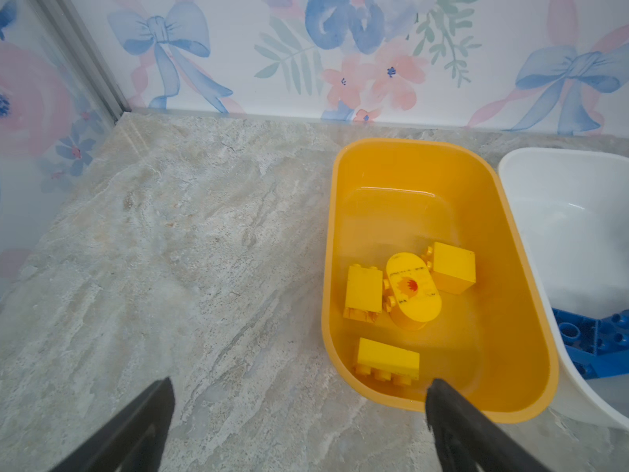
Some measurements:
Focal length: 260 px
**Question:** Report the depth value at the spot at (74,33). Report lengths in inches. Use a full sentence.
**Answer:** The distance between the lens and the spot at (74,33) is 13.8 inches.

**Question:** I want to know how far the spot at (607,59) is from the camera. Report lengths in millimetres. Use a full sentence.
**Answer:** The estimated depth of the spot at (607,59) from the camera is 365 millimetres.

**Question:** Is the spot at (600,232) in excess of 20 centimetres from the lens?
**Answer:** Yes

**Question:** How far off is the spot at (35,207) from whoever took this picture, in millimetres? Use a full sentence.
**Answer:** The distance from the camera to the spot at (35,207) is 344 millimetres.

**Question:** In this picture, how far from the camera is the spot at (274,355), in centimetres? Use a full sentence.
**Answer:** Looking through the camera, the spot at (274,355) is about 24.4 centimetres away.

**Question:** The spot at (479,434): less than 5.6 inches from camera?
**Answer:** Yes

